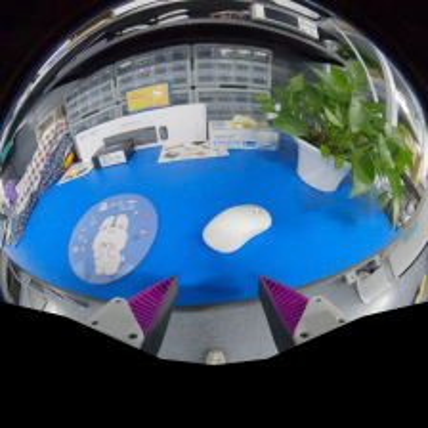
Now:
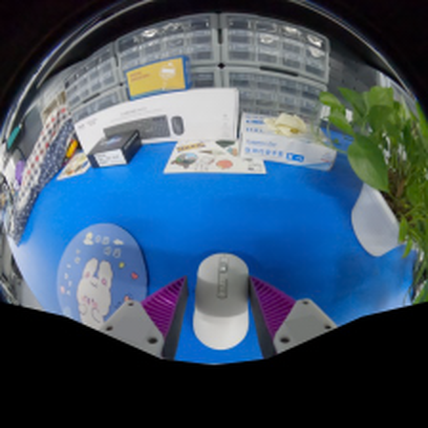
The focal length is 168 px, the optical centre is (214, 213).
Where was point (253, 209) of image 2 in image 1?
[223, 172]
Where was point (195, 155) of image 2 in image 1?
[179, 151]
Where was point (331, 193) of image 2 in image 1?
[279, 161]
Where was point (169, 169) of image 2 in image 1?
[161, 160]
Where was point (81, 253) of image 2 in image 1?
[97, 217]
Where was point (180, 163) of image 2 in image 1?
[169, 156]
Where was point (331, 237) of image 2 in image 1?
[282, 182]
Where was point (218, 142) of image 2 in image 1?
[193, 142]
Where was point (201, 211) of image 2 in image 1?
[189, 177]
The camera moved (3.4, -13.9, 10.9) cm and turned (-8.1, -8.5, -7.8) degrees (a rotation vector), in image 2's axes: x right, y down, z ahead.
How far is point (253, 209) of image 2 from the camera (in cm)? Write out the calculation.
Same point in image 1: (223, 172)
Lens distortion: small
Corrected for the turn = (223, 172) rotated by (8.1, 8.5, 7.8) degrees = (257, 148)
Shift in y = 148 - 209 = -61 px
Pixels from centre = 148 - 213 = -65 px
Depth = (focal length * move down - pixels from centre * move ahead) / shift = (168 * (-13.9) - (-65) * 10.9) / (-61) = (-2335.2 - (-708.5)) / (-61) = -1626.7 / (-61) = 26.7 cm
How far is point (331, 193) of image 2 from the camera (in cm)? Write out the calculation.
Same point in image 1: (279, 161)
Lens distortion: too large to triangulate
Depth ~ 28.1 cm
